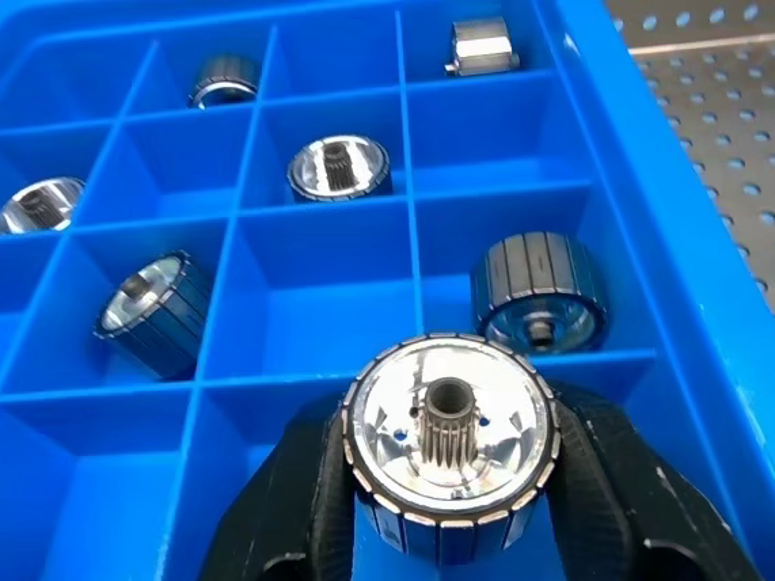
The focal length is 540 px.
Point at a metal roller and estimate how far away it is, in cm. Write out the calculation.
Location: (451, 420)
Edge pixels: (418, 339), (493, 553)
Size in the image = √((493 − 418)² + (553 − 339)²) = 227 px
True size ≈ 3.8 cm
Distance from the camera = focal length × true size ÷ size in the image = 540 × 3.8 ÷ 227 = 9.0 cm
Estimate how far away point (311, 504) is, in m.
0.069
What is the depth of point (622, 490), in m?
0.067
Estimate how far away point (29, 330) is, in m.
0.136
